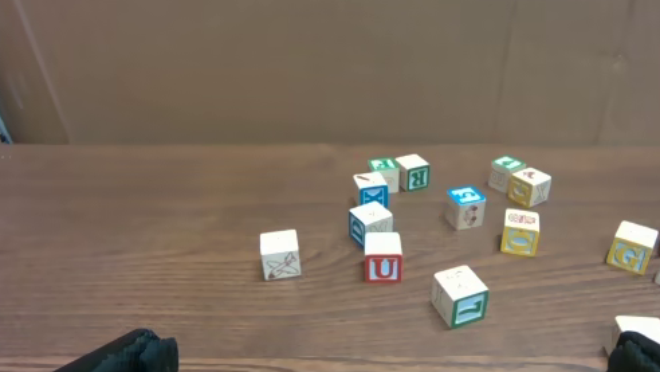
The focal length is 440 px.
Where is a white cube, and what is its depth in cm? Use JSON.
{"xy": [281, 249], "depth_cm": 35.7}
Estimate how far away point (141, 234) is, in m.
0.427
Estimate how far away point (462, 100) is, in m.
0.597
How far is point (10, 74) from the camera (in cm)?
62.5
